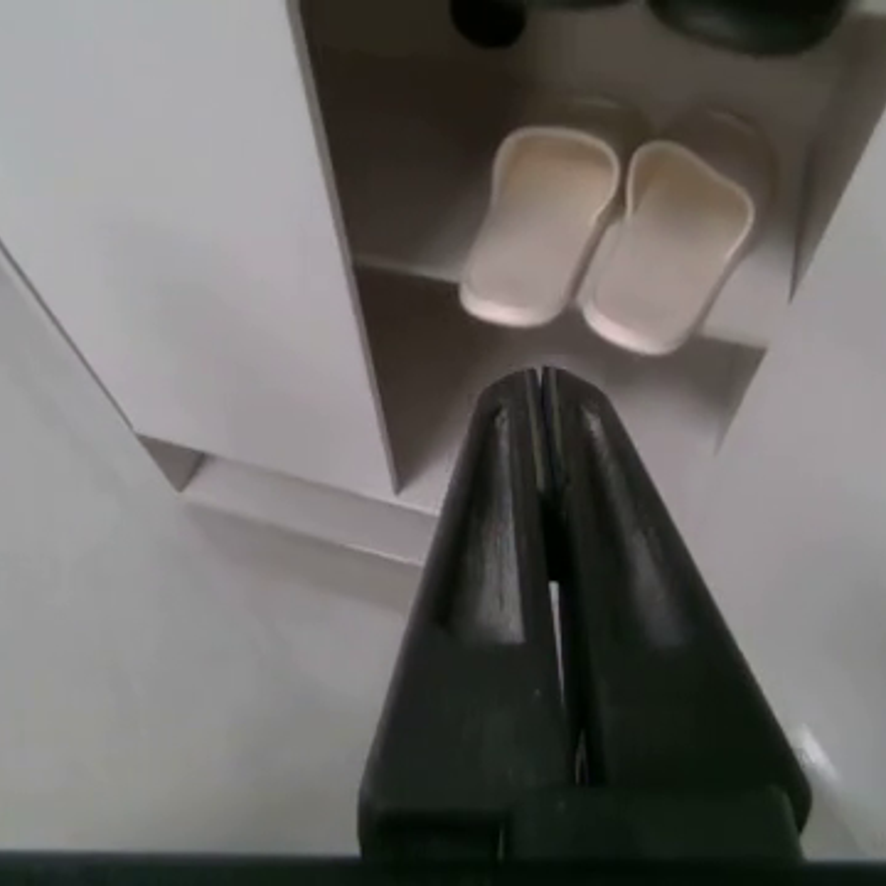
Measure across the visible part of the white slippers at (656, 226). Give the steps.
True size ≈ 18.1 cm
Edges: (493, 194), (749, 245)
Size in the image = sqrt((749 - 493)^2 + (245 - 194)^2) = 261 px
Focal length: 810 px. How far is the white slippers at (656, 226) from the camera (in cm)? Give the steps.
Distance = focal length * true size / size in the image = 810 * 18.1 / 261 = 56.2 cm
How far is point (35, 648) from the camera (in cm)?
83.4
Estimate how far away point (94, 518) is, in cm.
90.5
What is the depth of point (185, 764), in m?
0.779
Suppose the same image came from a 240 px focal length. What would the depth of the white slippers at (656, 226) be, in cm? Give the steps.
Distance = focal length * true size / size in the image = 240 * 18.1 / 261 = 16.6 cm
